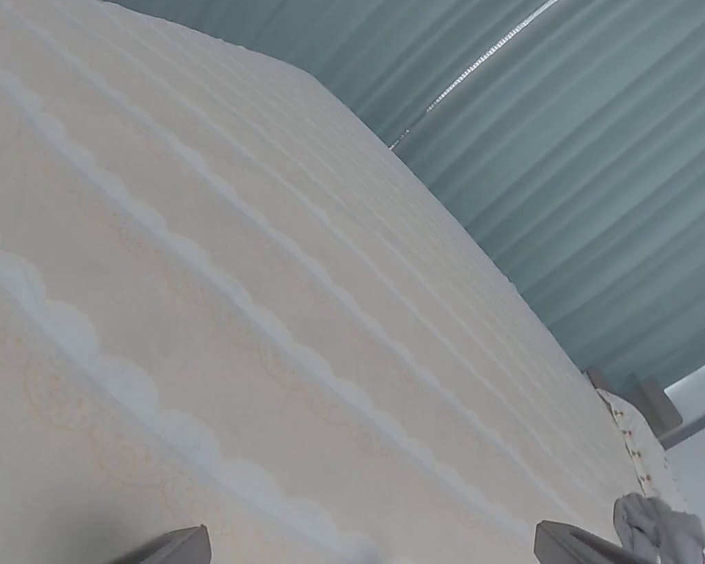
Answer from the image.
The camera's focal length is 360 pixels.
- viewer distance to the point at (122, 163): 18.4 centimeters
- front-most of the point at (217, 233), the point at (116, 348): The point at (116, 348)
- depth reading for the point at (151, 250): 15.8 centimeters
